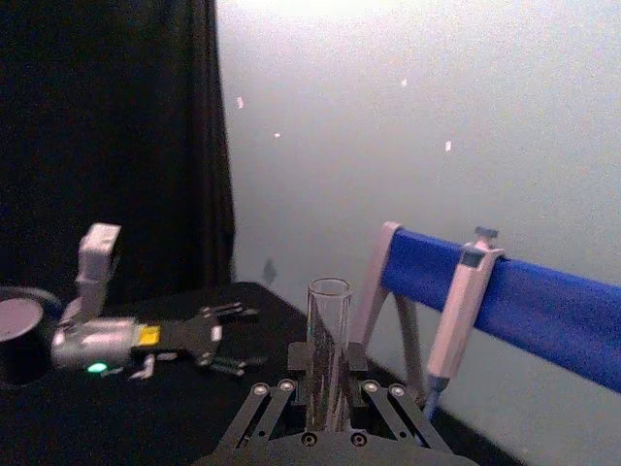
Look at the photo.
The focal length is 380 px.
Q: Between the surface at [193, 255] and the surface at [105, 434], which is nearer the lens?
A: the surface at [105, 434]
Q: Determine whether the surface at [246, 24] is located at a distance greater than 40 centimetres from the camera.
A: yes
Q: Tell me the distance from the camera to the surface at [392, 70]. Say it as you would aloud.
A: fifty-four centimetres
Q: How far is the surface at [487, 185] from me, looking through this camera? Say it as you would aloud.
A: forty-five centimetres
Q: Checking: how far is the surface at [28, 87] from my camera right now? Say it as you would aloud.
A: eighty-two centimetres
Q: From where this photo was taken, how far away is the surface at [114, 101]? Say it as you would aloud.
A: ninety-two centimetres
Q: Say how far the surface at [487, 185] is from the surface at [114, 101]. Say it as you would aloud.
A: eighty-seven centimetres
